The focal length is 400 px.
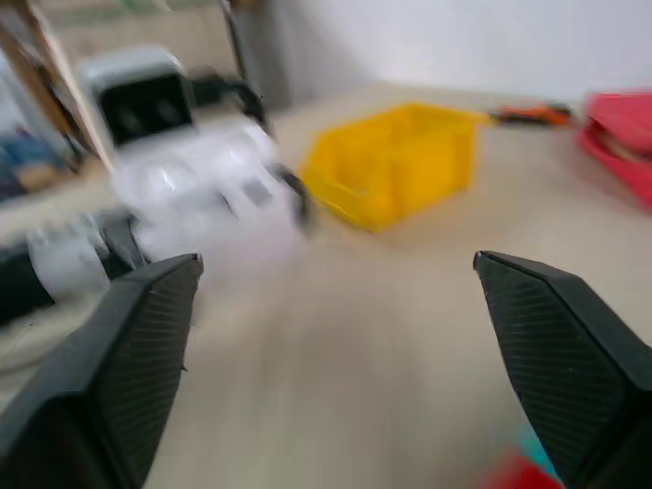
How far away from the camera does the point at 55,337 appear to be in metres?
0.327

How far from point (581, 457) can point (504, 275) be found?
37mm

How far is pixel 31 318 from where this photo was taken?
0.255 meters

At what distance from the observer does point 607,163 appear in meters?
0.427

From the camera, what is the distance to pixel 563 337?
67mm

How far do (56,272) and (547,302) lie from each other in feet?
0.858

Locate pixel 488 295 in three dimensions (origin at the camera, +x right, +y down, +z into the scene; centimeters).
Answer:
(4.1, 1.3, 9.8)

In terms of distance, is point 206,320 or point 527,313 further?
point 206,320

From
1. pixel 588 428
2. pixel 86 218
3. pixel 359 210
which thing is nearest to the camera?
pixel 588 428

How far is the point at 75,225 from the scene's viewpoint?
0.249m

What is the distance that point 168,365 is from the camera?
3.04 inches

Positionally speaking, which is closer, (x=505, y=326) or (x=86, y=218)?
(x=505, y=326)

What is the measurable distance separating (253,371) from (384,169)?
0.210m

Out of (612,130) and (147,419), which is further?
(612,130)

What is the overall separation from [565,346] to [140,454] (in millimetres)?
73

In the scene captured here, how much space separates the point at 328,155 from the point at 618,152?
0.315m

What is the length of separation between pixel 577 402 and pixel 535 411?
13 mm

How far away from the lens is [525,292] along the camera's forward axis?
0.079 m

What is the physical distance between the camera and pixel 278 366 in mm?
267

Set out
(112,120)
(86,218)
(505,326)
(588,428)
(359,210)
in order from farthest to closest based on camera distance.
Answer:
(359,210) → (86,218) → (112,120) → (505,326) → (588,428)

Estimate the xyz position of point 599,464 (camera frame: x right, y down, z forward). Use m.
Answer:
(0.043, 0.034, 0.061)

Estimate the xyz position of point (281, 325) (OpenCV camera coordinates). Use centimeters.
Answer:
(-2.9, 6.1, 30.0)

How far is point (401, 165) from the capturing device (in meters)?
0.378
